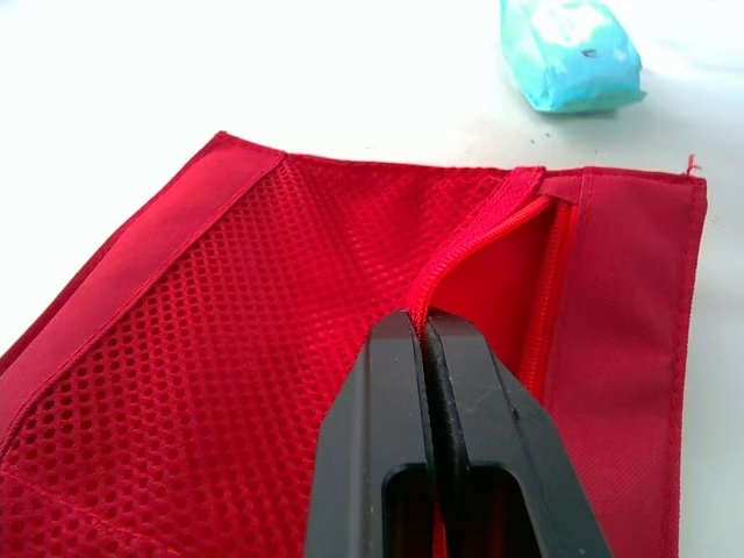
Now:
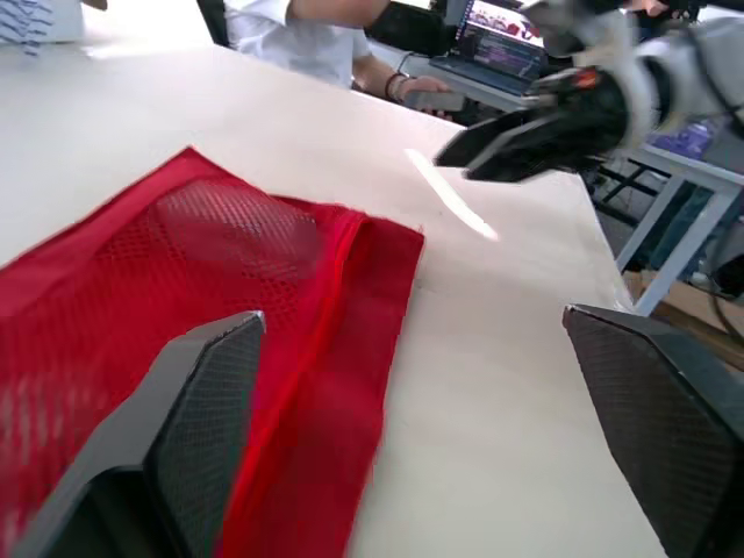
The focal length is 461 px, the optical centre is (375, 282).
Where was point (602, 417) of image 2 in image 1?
on the gripper
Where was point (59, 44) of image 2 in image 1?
out of view
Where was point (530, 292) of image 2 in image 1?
[727, 150]
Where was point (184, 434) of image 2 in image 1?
on the gripper
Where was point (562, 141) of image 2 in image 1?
out of view
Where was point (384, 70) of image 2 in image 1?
out of view
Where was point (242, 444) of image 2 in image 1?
on the gripper
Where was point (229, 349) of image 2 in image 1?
on the gripper
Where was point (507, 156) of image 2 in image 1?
out of view
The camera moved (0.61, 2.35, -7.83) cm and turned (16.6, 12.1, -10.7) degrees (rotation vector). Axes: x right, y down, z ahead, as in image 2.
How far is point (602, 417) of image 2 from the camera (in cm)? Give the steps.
Same point in image 1: it moves with the camera, so can't triangulate
Estimated depth ≈ 8.9 cm
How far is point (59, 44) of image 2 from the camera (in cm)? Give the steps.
Same point in image 1: out of view, so can't triangulate
Estimated depth ≈ 47.7 cm
